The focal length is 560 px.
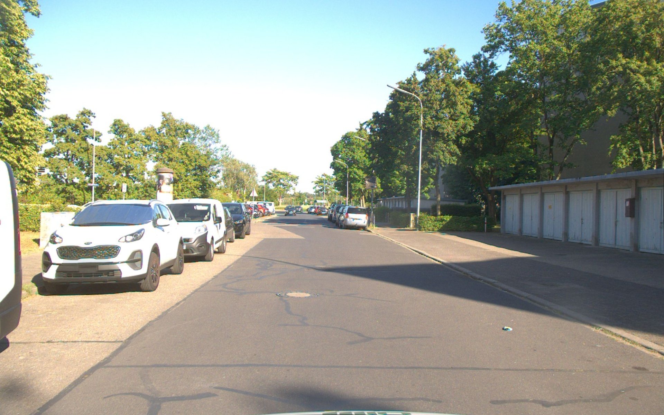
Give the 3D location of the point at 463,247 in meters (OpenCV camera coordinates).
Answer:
(5.27, 1.70, 23.31)

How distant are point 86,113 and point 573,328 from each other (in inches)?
2025

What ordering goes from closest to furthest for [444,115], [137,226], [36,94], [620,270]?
1. [137,226]
2. [620,270]
3. [36,94]
4. [444,115]

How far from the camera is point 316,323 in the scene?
734 centimetres

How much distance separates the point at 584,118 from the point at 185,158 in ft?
126

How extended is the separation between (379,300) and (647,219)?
15399 mm

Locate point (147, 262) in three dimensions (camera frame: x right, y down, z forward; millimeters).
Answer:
(-3334, 978, 9789)

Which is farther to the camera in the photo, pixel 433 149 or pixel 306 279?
pixel 433 149

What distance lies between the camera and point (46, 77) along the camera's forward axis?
87.4 feet

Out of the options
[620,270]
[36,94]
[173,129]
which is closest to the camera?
[620,270]

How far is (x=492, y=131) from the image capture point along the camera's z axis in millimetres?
39071

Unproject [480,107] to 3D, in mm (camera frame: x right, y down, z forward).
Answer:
(10217, -6565, 39803)

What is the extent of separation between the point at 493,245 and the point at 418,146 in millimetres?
19450

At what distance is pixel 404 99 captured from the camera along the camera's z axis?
37.9 meters

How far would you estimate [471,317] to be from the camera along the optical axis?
322 inches

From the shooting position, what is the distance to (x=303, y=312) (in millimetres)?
8110

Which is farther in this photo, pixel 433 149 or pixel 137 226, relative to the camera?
pixel 433 149

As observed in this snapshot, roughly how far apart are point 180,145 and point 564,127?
1558 inches

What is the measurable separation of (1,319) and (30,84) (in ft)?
73.1

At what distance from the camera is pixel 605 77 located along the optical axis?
30.4 meters

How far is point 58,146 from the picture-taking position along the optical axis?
4902cm

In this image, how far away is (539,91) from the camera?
39330 mm

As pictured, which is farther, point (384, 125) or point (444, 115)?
point (384, 125)
